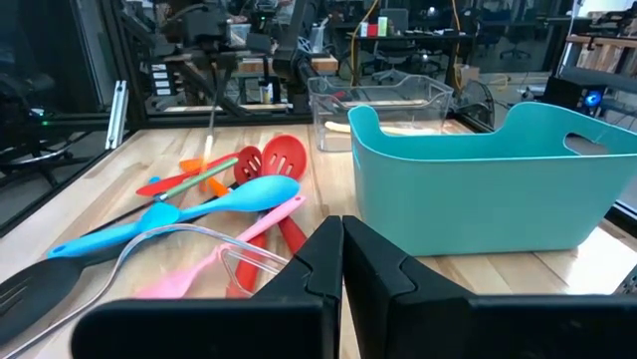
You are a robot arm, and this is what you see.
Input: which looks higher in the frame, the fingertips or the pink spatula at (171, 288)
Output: In the frame, the fingertips appear higher than the pink spatula at (171, 288).
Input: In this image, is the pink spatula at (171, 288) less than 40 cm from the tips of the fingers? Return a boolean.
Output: true
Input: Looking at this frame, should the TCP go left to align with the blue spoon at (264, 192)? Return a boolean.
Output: true
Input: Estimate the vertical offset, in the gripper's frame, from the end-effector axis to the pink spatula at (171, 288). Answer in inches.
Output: Go 5.5 in down.
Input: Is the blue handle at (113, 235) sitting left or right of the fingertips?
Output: Should be left.
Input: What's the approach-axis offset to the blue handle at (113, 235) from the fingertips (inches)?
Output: 8.0 in in the pointing direction.
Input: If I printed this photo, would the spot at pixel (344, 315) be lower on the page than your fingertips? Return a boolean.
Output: True.
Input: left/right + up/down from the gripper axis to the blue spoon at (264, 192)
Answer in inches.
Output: Move the gripper 2.9 in left and 3.8 in down.
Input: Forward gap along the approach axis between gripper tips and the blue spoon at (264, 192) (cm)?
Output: 26.0 cm along the approach axis.
